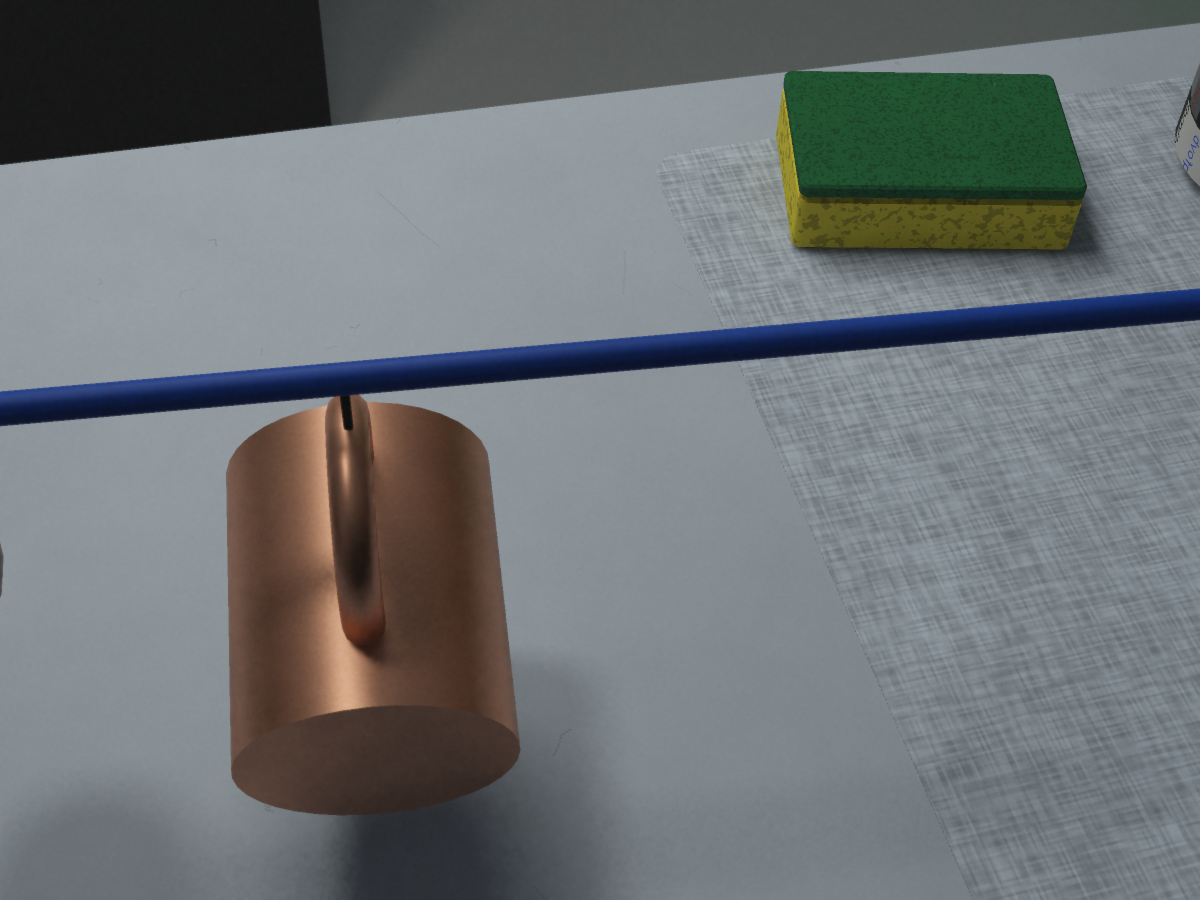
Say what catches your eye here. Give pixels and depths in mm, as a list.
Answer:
- mug (366, 655): 393 mm

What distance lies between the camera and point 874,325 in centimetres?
38.3

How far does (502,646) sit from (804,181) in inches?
10.47

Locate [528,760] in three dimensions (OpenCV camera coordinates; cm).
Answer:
(-2.1, 9.0, 49.9)

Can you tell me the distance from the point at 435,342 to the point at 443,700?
0.23 meters

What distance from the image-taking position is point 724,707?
51.3 centimetres

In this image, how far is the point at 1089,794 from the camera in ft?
1.64

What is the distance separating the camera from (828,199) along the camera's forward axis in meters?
0.63

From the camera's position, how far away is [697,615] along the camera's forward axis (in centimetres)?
53.5

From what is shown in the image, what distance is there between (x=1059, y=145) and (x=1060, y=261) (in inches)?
1.69

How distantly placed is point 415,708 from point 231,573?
0.07 m

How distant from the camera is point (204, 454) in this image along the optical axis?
1.869 feet

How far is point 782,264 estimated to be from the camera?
639mm

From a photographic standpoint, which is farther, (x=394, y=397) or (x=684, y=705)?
(x=394, y=397)

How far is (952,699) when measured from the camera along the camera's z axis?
0.52 m

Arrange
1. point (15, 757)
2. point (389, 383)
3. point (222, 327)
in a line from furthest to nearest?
point (222, 327)
point (15, 757)
point (389, 383)

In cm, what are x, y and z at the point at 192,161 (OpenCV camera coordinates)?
(-15.7, -11.1, 66.5)

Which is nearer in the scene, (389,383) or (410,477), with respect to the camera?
(389,383)
